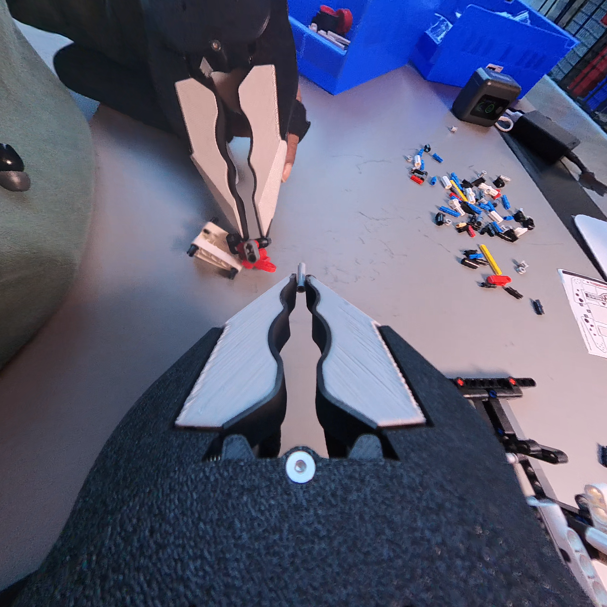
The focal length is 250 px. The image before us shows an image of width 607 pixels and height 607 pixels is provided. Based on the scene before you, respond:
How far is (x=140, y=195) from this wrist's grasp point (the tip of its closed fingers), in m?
0.167

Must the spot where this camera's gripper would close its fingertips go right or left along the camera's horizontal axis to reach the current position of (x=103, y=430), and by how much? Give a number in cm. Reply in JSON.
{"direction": "left", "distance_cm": 10.8}

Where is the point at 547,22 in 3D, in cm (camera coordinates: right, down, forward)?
(48.7, -56.1, 50.8)

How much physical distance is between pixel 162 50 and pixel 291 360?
0.213m

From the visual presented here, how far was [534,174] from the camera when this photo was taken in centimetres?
40.9

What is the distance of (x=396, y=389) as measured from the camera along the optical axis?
0.073m

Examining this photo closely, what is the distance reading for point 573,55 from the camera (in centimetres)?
341.1

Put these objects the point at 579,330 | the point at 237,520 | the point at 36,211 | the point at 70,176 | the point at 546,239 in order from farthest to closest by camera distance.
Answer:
1. the point at 546,239
2. the point at 579,330
3. the point at 70,176
4. the point at 36,211
5. the point at 237,520

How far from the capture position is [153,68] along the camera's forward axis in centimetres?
16.1

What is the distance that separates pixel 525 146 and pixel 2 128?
66.9 centimetres

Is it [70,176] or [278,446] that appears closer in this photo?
[278,446]

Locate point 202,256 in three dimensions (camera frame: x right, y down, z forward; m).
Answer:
(-0.076, -0.036, 0.193)

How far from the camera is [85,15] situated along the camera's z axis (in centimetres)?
22.5

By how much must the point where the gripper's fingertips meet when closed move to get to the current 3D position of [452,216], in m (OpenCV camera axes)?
(0.178, -0.090, 0.152)

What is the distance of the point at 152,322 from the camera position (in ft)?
0.553

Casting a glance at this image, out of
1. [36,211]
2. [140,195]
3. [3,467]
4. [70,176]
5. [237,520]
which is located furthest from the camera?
[140,195]

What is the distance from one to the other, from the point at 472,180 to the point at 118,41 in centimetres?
43.2

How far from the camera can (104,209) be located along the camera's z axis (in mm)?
199

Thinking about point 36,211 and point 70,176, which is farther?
point 70,176

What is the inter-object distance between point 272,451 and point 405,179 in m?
0.327

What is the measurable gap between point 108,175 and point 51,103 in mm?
58

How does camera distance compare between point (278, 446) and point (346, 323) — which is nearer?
point (346, 323)

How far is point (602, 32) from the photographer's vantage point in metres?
3.133

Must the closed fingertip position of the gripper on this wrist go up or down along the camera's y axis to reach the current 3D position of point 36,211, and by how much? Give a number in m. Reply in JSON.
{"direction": "up", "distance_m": 0.039}

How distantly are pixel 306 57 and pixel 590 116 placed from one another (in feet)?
16.347

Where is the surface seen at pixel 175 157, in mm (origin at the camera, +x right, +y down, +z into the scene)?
(-122, -139, 242)

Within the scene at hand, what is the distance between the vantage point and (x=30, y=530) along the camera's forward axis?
115 mm
